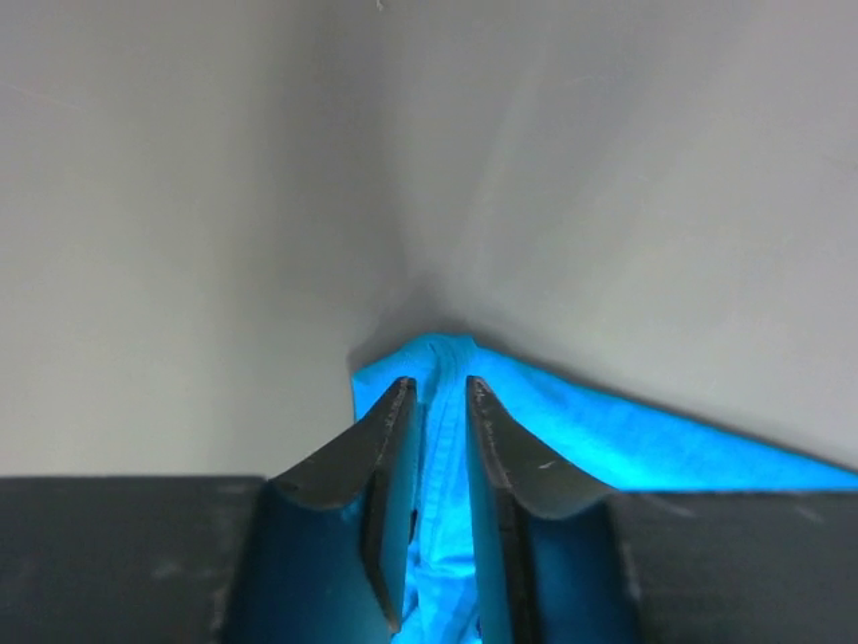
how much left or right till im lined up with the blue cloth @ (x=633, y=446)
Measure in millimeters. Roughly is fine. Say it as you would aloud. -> right by seventy millimetres
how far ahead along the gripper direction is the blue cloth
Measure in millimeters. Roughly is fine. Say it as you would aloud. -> six millimetres
